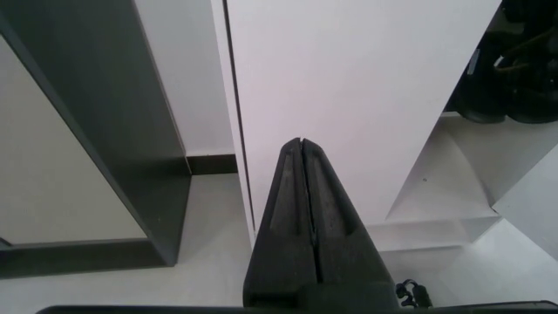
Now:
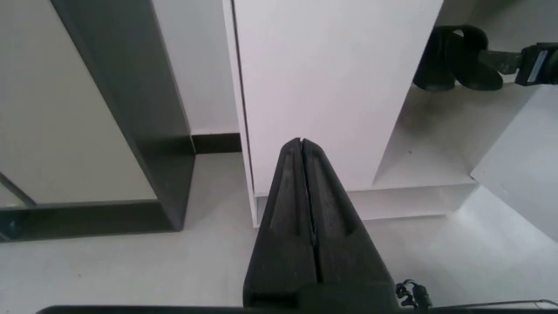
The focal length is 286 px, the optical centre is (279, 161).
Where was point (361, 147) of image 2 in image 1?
[376, 185]
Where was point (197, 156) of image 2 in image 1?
[193, 178]
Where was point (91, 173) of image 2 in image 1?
[71, 213]
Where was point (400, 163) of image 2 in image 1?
[415, 193]
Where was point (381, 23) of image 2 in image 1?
[411, 58]
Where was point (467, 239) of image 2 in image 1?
[486, 274]
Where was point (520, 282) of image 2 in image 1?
out of view
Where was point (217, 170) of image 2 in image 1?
[215, 193]
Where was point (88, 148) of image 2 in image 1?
[66, 190]
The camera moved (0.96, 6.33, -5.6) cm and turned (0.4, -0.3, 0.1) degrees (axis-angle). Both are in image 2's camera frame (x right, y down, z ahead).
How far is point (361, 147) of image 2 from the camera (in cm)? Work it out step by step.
Match in image 1: (376, 185)
Lens distortion: small
Without the rotation = (376, 185) rotated by (-0.4, 0.3, -0.1) degrees = (378, 187)
Shift in y = 187 − 147 = 40 px
Pixels from centre = 187 − 161 = 26 px
Depth = (focal length × move down − pixels from centre × move ahead) / shift = (286 × 6.33 − 26 × (-5.6)) / 40 = (1810.38 − (-145.6)) / 40 = 1955.98 / 40 = 48.9 cm
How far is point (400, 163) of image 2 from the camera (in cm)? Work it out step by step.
Match in image 1: (415, 193)
Lens distortion: small
Without the rotation = (415, 193) rotated by (-0.4, 0.3, -0.1) degrees = (417, 195)
Shift in y = 195 − 163 = 32 px
Pixels from centre = 195 − 161 = 34 px
Depth = (focal length × move down − pixels from centre × move ahead) / shift = (286 × 6.33 − 34 × (-5.6)) / 32 = (1810.38 − (-190.4)) / 32 = 2000.78 / 32 = 62.5 cm
